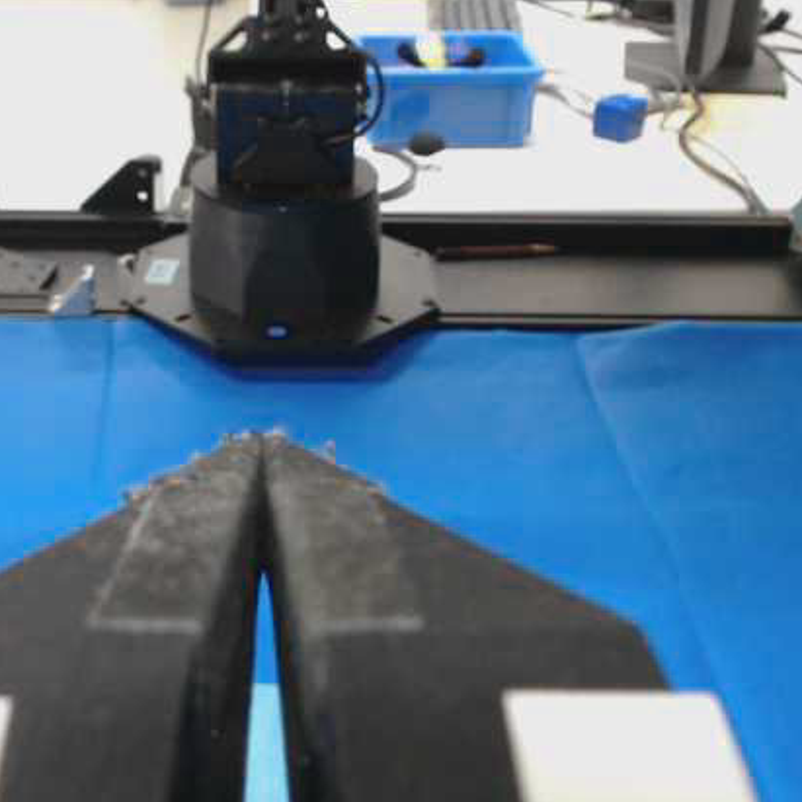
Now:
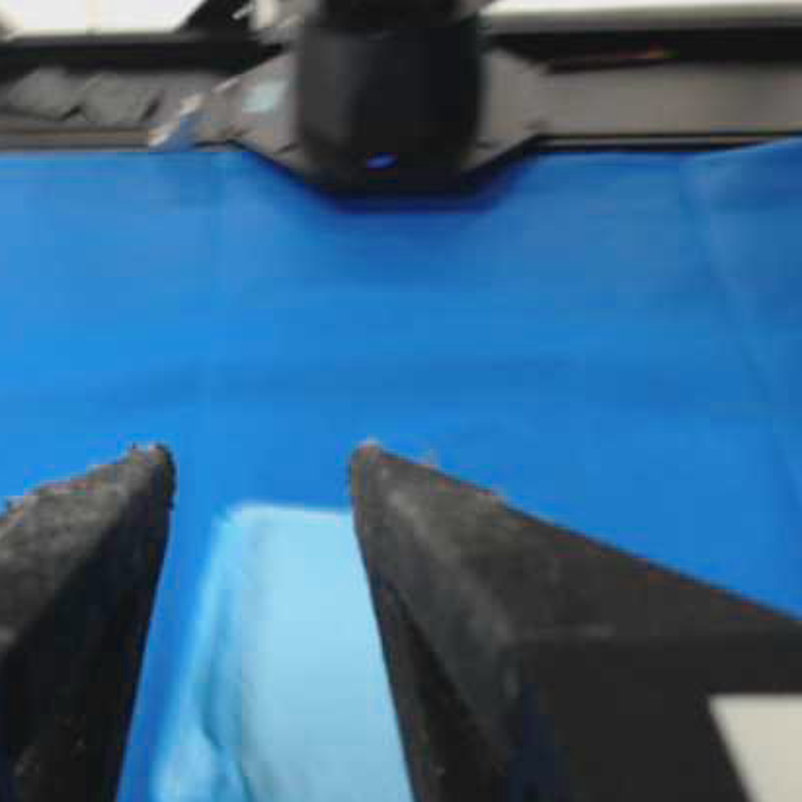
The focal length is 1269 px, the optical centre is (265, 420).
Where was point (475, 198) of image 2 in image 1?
[371, 369]
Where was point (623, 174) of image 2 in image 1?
[515, 352]
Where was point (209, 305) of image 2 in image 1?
[101, 463]
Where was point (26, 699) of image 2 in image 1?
on the gripper
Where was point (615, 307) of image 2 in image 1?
[512, 472]
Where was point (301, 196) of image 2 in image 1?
[197, 364]
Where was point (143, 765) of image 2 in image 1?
out of view
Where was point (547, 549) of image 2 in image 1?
on the gripper
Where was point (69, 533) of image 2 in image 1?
on the gripper
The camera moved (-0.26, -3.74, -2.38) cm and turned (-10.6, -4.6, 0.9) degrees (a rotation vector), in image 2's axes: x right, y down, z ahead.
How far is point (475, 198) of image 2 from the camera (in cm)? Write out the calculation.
Same point in image 1: (371, 369)
Lens distortion: small
With the camera's turn undone = (371, 369) rotated by (10.6, 4.6, -0.9) degrees = (476, 125)
Shift in y = 125 - 198 = -73 px
Pixels from centre = 125 - 420 = -295 px
Depth = (focal length * move down - pixels from centre * move ahead) / shift = (1269 * (-3.74) - (-295) * (-2.38)) / (-73) = (-4746.06 - 702.1) / (-73) = -5448.16 / (-73) = 74.6 cm
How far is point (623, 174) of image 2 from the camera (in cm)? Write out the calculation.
Same point in image 1: (515, 352)
Lens distortion: small
With the camera's turn undone = (515, 352) rotated by (10.6, 4.6, -0.9) degrees = (629, 103)
Shift in y = 103 - 174 = -71 px
Pixels from centre = 103 - 420 = -317 px
Depth = (focal length * move down - pixels from centre * move ahead) / shift = (1269 * (-3.74) - (-317) * (-2.38)) / (-71) = (-4746.06 - 754.46) / (-71) = -5500.52 / (-71) = 77.5 cm
